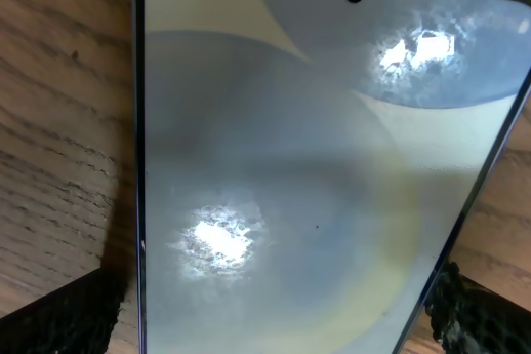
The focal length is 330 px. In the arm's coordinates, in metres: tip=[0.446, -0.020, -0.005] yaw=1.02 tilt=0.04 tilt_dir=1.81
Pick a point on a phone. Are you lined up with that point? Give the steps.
Phone: at (333, 93)
Where the gripper would land: (277, 287)
Error right in the picture ≈ 0.011 m
Error up in the picture ≈ 0.056 m
Picture right, in the arm's axes = (cos(yaw), sin(yaw)) = (cos(1.02), sin(1.02)) = (0.523, 0.852)
Picture up, in the arm's axes = (-sin(yaw), cos(yaw)) = (-0.852, 0.523)
Move = error right · picture right + error up · picture up = 0.011 · (0.523, 0.852) + 0.056 · (-0.852, 0.523) = (-0.042, 0.039) m
Goal = tip + move = (0.446, -0.020) + (-0.042, 0.039) = (0.404, 0.019) m
Distance to move = √((-0.042)² + 0.039²) = 0.057 m
Lined up (within 0.02 m)? 0.057 ≥ 0.02, so no
